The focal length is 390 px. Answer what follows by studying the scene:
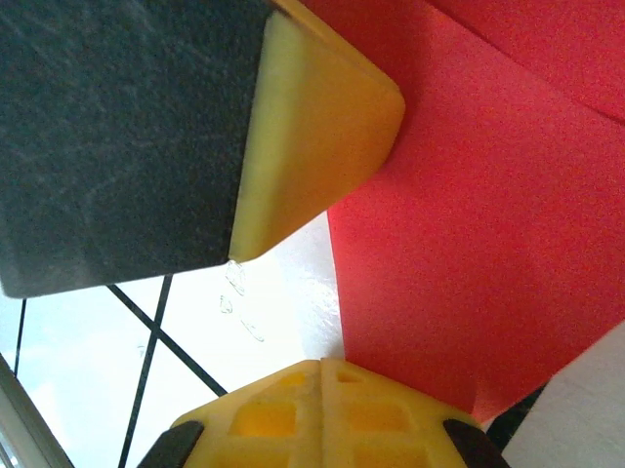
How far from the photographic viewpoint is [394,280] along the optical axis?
0.083 meters

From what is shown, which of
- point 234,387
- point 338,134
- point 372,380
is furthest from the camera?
point 234,387

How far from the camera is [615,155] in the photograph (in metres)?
0.060

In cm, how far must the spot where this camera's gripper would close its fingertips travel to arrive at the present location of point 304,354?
0.8

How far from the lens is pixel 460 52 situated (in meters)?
0.071

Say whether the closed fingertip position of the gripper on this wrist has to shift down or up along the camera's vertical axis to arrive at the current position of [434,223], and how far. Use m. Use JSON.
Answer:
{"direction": "up", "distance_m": 0.037}

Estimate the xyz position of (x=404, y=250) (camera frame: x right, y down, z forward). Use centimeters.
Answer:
(1.9, 0.3, 8.1)

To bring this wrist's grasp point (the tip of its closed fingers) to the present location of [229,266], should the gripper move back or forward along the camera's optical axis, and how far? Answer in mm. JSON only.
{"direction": "forward", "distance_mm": 18}

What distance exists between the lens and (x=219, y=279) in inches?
4.48

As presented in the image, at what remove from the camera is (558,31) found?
0.207 ft

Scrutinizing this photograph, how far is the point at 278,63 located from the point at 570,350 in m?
0.066

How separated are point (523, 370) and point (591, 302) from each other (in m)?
0.017

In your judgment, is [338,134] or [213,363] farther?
[213,363]

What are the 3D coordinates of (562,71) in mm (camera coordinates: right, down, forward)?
(42, -28, 63)

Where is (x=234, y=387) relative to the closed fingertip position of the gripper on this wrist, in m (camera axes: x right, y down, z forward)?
(-0.025, 0.010, 0.021)

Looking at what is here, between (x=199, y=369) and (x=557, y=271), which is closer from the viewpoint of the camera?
(x=557, y=271)

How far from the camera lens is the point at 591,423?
0.214 ft

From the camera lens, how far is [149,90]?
42 mm

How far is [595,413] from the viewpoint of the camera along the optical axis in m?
0.065

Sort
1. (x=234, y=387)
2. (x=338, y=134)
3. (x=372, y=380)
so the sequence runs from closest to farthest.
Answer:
(x=338, y=134)
(x=372, y=380)
(x=234, y=387)

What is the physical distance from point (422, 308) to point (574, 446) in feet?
0.113

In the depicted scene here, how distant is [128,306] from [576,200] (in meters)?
0.141

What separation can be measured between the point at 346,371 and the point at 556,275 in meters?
0.044

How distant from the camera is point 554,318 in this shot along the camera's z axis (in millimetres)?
67

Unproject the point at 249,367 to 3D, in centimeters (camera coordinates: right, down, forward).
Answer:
(-1.8, 3.7, 11.0)

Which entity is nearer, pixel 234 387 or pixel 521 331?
pixel 521 331
